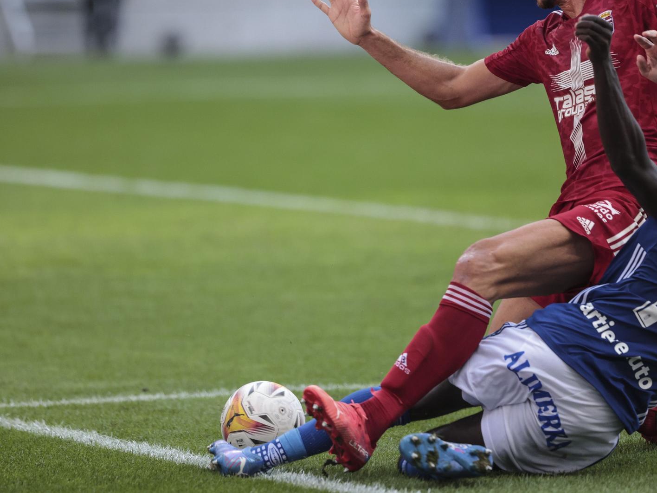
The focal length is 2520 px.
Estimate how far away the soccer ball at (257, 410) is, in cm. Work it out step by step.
Edges: (220, 417), (305, 417)
Real span ≈ 30.5 cm
Span in pixels = 305 - 220 = 85 px
Distance from the camera = focal length * real span / span in pixels = 2520 * 30.5 / 85 = 904.2 cm
